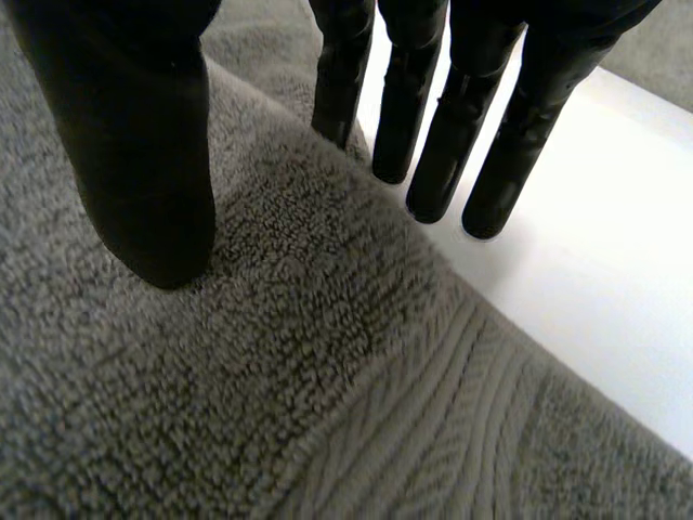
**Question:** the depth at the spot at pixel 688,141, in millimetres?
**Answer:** 383 mm.

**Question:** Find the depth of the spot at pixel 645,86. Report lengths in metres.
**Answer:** 0.474 m.

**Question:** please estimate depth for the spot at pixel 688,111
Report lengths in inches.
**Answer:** 18.0 in.

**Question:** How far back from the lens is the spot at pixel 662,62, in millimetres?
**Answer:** 459 mm.

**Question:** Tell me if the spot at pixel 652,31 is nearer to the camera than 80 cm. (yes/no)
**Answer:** Yes.

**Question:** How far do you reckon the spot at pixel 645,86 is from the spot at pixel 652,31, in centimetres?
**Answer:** 5.4 cm.

